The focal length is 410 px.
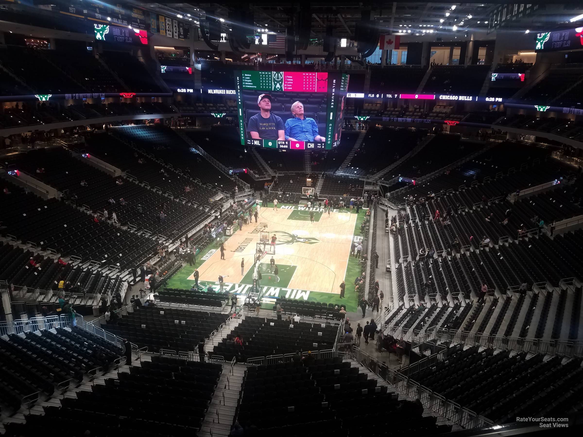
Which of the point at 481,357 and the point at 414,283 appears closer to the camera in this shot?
the point at 481,357

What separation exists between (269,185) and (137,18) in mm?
18809

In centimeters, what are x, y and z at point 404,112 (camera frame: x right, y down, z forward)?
(1218, -1139, 4409)

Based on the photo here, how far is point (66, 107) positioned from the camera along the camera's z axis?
32.2 meters

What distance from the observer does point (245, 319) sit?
16109 millimetres

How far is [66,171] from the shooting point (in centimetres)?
2622

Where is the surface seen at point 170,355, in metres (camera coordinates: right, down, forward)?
(-3.86, 4.38, 13.12)

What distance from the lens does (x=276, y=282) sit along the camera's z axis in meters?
21.1

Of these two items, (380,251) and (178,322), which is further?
(380,251)

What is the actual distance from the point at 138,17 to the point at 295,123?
22.0 metres

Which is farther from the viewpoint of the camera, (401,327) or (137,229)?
(137,229)

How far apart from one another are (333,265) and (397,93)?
25214 millimetres

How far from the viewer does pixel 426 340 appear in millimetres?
13805

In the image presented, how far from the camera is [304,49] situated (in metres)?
7.97

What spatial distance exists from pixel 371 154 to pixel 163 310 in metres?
31.6

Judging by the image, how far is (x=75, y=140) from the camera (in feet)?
104

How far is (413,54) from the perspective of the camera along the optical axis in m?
46.1

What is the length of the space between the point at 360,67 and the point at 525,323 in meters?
39.3

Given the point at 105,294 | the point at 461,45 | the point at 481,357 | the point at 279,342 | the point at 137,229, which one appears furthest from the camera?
the point at 461,45

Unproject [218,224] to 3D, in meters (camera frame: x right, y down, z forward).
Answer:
(-5.08, 0.45, 28.70)

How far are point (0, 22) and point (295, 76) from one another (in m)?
21.5

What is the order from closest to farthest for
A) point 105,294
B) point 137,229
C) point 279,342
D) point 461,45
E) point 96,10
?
point 279,342, point 105,294, point 137,229, point 96,10, point 461,45

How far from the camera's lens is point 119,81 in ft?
120
